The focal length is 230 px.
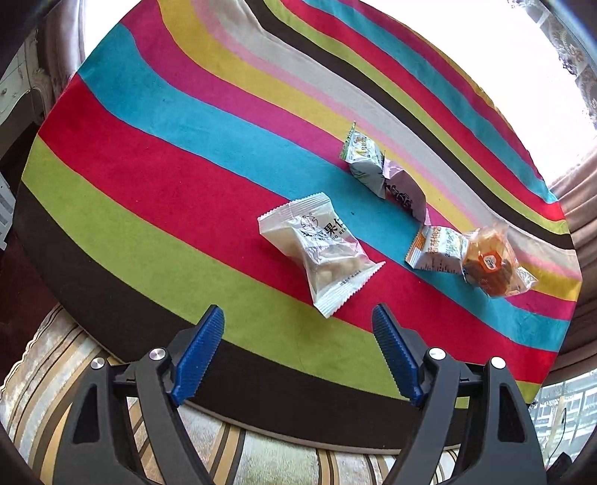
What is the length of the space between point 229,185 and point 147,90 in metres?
0.158

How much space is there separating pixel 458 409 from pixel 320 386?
0.593 ft

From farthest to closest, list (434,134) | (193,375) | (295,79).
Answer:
(434,134)
(295,79)
(193,375)

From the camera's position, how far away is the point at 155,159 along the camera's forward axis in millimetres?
148

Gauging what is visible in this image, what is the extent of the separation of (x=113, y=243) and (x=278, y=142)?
0.162 meters

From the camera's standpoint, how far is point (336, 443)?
11.5 cm

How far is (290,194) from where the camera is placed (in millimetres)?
178

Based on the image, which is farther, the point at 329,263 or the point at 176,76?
the point at 176,76

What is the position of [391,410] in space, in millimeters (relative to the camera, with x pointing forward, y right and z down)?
(137, 72, 127)

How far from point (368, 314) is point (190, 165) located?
17.9 centimetres

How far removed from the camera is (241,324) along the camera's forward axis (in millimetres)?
130

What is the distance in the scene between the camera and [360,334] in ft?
0.505

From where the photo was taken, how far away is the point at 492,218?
319 millimetres

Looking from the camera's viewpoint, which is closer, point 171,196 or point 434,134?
point 171,196

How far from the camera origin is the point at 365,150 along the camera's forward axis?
0.620 ft

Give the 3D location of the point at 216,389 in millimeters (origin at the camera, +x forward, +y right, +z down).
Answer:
(109, -48, 82)

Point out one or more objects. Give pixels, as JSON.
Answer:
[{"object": "clear nut packet", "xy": [320, 250]}]

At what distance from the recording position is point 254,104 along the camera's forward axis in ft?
0.672
